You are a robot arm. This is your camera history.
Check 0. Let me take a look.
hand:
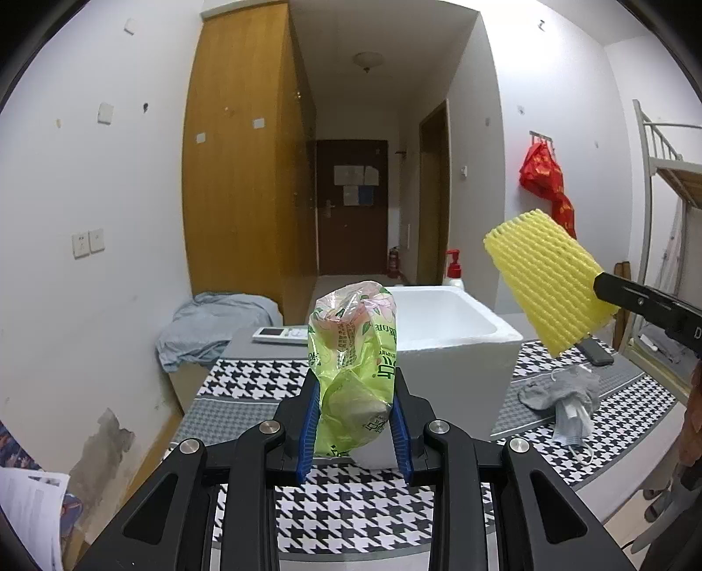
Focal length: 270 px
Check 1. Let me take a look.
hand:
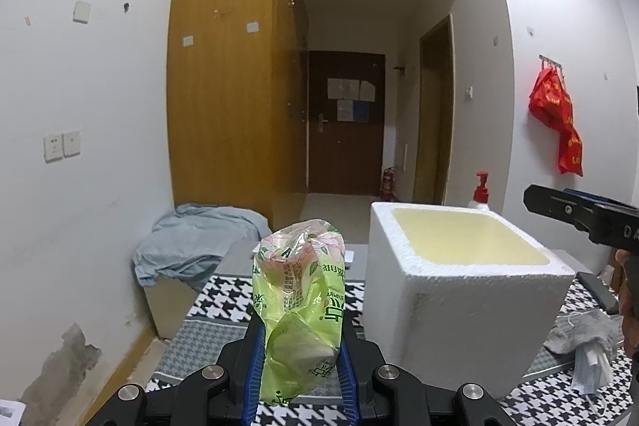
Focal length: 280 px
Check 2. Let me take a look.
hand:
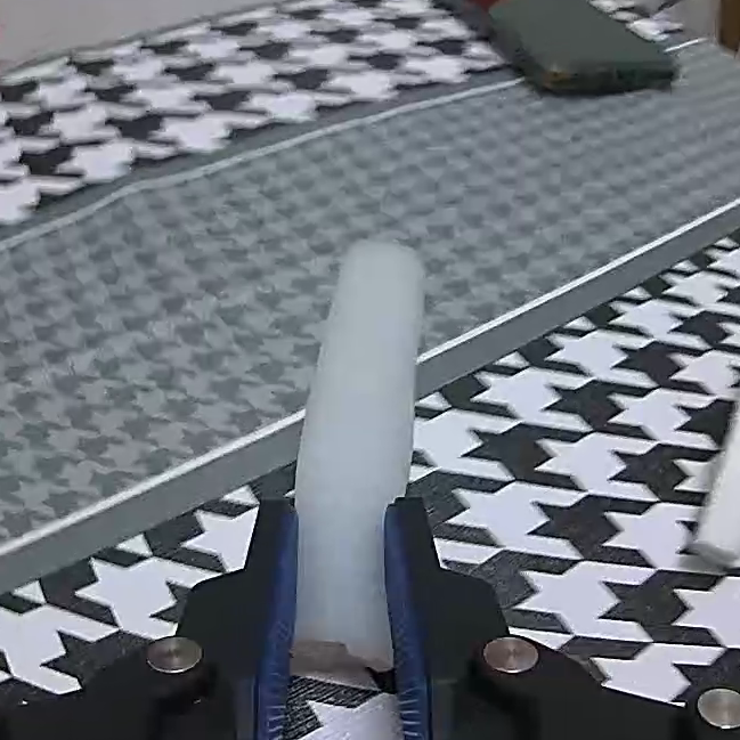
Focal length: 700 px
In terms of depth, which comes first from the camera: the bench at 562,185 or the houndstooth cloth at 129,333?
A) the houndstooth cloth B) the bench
A
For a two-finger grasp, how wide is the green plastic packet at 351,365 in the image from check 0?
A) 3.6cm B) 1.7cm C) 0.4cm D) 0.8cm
A
